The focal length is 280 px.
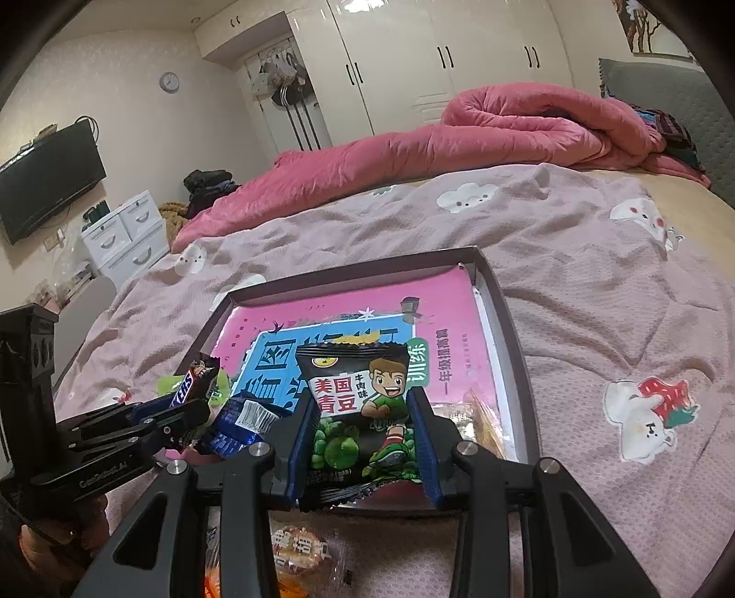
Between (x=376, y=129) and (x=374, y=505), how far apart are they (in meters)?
2.667

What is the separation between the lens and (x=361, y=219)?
42.2 cm

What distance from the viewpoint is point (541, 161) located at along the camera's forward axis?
19.85 inches

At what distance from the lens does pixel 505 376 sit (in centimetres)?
17.3

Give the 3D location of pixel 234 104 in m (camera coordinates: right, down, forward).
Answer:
(-1.438, -2.413, 2.195)

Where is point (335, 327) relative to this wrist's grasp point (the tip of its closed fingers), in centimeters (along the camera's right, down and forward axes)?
(-2.9, -3.1, 14.1)

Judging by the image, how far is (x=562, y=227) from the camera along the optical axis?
264 millimetres

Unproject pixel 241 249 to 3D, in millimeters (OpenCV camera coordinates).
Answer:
(-218, -129, 458)

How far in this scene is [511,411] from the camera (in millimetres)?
154

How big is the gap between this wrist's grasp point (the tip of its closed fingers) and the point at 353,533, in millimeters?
86

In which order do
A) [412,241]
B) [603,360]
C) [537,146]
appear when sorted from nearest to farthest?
[603,360] → [412,241] → [537,146]

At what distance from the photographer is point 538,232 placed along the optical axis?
26.1 cm

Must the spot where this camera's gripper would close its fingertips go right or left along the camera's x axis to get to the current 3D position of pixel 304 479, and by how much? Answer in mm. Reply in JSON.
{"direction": "left", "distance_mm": 20}

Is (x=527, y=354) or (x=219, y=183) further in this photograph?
(x=219, y=183)

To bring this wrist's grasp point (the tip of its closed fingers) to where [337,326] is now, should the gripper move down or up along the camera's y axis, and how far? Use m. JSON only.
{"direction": "up", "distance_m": 0.032}

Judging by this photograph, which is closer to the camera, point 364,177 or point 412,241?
point 412,241

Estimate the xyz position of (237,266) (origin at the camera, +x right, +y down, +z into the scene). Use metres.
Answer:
(-0.211, -0.092, 0.432)

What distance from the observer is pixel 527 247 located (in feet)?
0.816

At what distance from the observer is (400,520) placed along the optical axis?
0.128 metres

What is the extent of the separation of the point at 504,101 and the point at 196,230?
0.988 meters

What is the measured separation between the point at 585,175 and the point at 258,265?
621mm

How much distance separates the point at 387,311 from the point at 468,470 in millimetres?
205

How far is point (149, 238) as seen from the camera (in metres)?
1.215

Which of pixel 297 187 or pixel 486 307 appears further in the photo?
pixel 297 187

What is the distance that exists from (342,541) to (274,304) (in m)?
0.269

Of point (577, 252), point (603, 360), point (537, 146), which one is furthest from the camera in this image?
point (537, 146)

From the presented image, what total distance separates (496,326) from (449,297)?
2.40 inches
